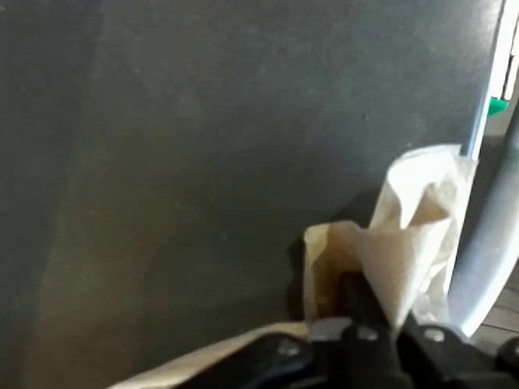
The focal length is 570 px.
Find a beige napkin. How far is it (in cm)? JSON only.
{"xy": [400, 250], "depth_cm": 13.8}
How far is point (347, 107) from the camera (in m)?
0.175
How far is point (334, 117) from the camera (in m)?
0.175
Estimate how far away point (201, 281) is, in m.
0.177
